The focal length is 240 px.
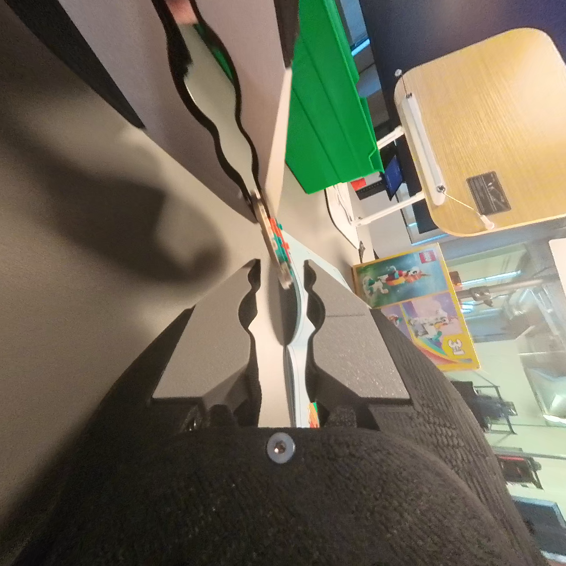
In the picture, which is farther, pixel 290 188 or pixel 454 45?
pixel 454 45

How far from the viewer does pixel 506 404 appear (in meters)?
4.599

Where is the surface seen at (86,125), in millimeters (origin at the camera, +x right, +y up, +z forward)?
(-93, 74, 112)

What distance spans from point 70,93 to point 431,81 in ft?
1.828

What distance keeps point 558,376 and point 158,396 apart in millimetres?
7021

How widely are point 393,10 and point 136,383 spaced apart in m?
1.435

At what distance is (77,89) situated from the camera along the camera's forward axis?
0.369 ft

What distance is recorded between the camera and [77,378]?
0.285ft

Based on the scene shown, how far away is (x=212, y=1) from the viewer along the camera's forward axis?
74 millimetres

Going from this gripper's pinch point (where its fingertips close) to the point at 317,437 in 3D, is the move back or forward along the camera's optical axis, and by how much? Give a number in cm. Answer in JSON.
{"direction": "back", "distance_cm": 10.1}

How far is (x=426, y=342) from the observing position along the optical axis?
0.342 m

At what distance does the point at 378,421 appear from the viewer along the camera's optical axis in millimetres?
58

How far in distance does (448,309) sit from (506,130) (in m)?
0.309

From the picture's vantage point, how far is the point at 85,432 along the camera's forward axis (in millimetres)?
82

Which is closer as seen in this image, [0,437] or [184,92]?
[0,437]

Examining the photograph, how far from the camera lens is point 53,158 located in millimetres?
97

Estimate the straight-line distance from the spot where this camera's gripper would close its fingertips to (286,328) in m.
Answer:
0.079

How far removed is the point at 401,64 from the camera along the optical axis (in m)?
1.044

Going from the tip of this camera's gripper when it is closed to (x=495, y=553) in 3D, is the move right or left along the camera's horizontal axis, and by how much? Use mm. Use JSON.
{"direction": "right", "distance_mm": 34}

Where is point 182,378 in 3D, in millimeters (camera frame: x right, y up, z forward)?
(-29, -27, 69)

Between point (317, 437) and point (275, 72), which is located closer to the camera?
point (317, 437)

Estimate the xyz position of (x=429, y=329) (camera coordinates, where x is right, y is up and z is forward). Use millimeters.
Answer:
(213, -68, 344)

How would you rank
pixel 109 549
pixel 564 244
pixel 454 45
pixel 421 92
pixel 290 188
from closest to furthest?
pixel 109 549
pixel 290 188
pixel 421 92
pixel 564 244
pixel 454 45

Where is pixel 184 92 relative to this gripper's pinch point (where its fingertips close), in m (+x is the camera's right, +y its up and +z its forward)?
(-0.038, 0.061, -0.061)

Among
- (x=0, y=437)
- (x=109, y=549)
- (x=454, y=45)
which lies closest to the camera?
(x=109, y=549)

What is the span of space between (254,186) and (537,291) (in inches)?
274.10

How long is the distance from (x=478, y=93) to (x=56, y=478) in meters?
0.645
